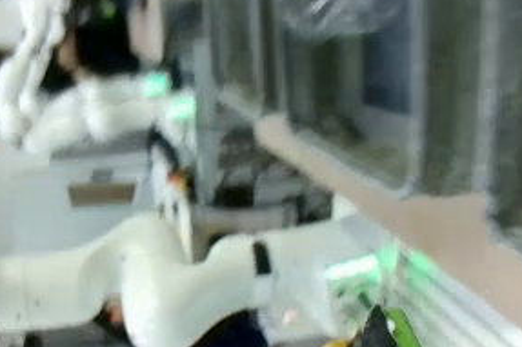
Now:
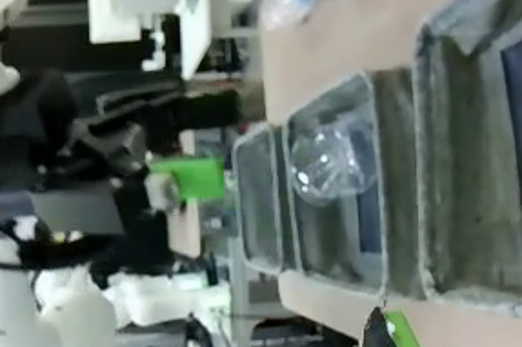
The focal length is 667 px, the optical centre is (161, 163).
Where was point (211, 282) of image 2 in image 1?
[175, 85]
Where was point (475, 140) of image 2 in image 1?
out of view
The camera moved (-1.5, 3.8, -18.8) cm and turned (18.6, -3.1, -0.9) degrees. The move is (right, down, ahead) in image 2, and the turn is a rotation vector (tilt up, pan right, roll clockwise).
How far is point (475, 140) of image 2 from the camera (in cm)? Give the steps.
In image 1: out of view, so can't triangulate
Depth ≈ 50.6 cm
